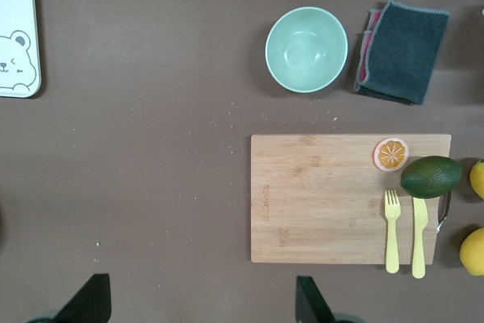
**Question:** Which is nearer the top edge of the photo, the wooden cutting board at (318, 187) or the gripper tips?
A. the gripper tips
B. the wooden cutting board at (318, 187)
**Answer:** B.

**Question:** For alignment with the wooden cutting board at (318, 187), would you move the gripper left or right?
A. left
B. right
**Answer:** B.

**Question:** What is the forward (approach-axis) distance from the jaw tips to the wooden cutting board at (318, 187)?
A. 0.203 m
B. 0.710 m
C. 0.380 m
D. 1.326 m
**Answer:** C.

